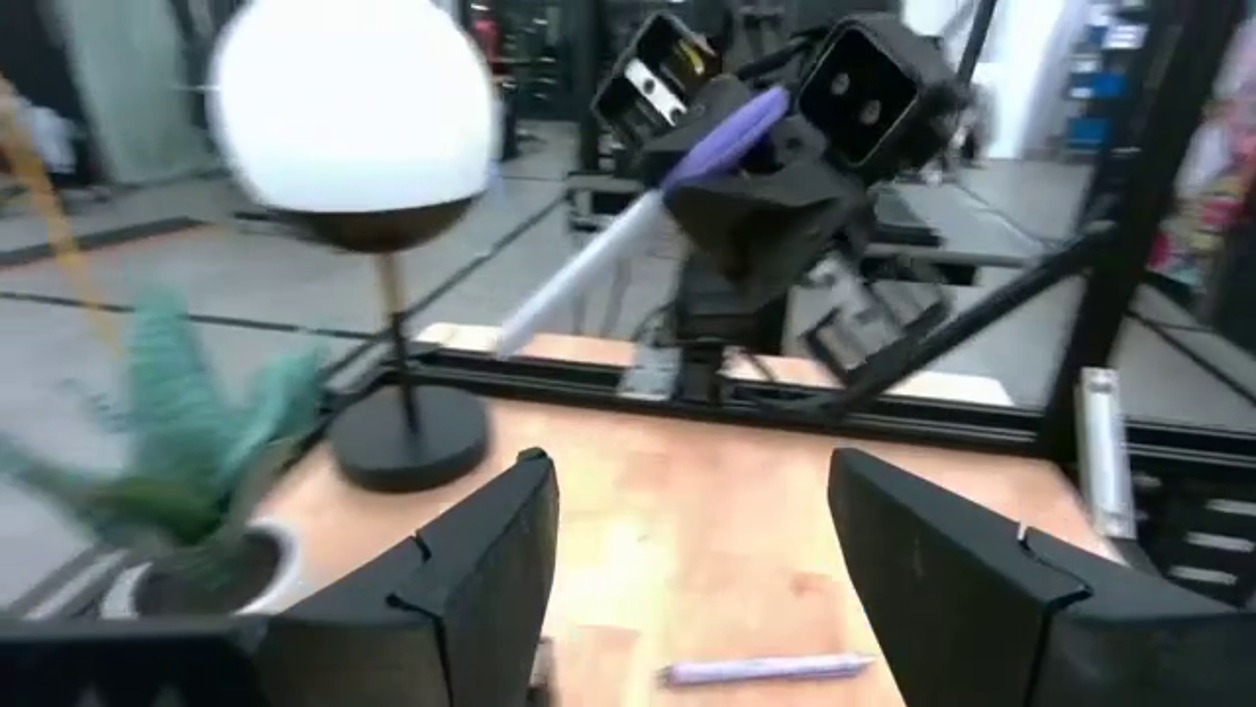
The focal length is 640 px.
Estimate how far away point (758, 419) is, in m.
0.677
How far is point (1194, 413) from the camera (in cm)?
241.0
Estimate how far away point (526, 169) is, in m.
5.725
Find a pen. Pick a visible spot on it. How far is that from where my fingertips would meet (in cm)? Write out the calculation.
Where the fingertips would meet: at (692, 471), depth ≈ 11.0 cm
Pen: at (835, 666), depth ≈ 41.2 cm
Forward = object depth − fingertip depth = 41.2 − 11.0 = 30.2 cm
Right of the fingertips ≈ 12.2 cm
Down from the fingertips ≈ 18.1 cm
Total distance = √(forward² + right² + down²) = √(30.2² + 12.2² + 18.1²) = 37.3 cm
